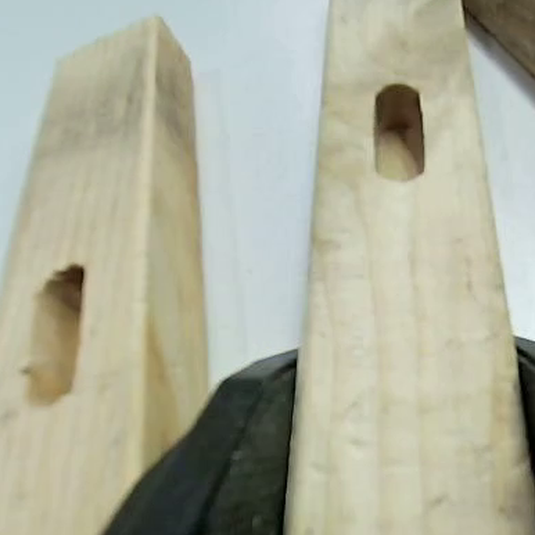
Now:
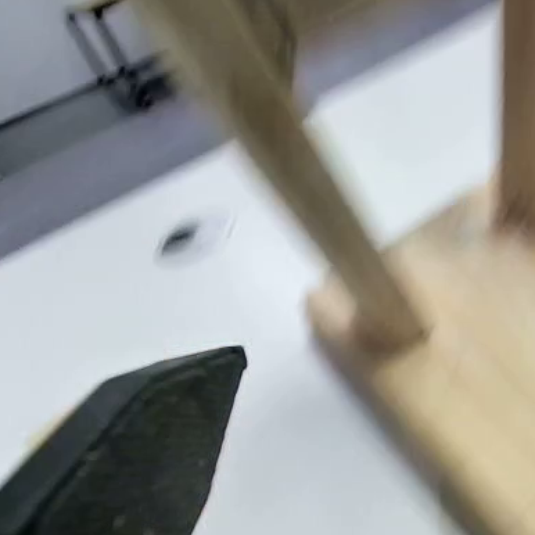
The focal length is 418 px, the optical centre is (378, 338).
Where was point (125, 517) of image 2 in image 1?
on the gripper
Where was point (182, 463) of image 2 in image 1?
on the gripper
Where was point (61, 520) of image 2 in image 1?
on the gripper
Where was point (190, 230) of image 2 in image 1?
out of view
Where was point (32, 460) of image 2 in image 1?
on the gripper
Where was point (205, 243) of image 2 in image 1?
out of view
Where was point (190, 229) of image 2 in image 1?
out of view
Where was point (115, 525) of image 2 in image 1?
on the gripper
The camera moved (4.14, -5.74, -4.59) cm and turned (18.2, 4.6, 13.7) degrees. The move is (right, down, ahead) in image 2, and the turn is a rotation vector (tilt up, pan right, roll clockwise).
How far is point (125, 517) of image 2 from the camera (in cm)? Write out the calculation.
Same point in image 1: it moves with the camera, so can't triangulate
Estimated depth: about 5.9 cm
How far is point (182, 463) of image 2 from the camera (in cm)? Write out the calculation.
Same point in image 1: it moves with the camera, so can't triangulate
Estimated depth: about 7.3 cm
